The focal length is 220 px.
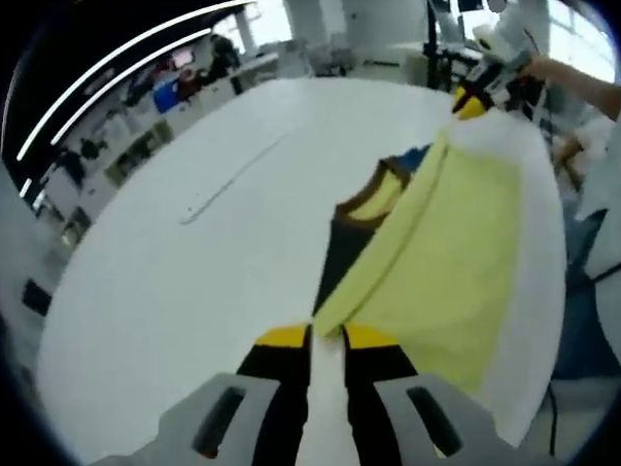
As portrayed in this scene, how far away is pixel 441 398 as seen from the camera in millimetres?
44

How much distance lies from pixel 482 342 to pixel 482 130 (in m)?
0.446

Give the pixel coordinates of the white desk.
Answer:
(193,268)

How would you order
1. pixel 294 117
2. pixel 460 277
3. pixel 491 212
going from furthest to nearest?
pixel 294 117, pixel 491 212, pixel 460 277

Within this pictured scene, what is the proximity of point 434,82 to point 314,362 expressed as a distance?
984 mm

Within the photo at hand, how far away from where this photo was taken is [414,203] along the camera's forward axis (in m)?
0.256

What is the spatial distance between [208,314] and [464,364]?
28.3cm

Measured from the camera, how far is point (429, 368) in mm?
145

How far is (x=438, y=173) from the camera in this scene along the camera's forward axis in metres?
0.281

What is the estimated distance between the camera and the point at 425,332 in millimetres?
167

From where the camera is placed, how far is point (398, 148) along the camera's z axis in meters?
0.339

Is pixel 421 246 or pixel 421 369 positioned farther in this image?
pixel 421 246

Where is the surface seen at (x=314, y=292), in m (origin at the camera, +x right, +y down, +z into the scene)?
(0.004, 0.062, 0.224)

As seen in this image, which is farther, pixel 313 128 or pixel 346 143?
pixel 313 128

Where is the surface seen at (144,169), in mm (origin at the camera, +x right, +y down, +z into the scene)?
(-632, -235, 626)

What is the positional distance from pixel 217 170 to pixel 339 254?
1.113 ft

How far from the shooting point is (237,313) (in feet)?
0.744

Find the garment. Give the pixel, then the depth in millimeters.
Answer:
(455, 258), 202 millimeters

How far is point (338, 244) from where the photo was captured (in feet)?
0.793
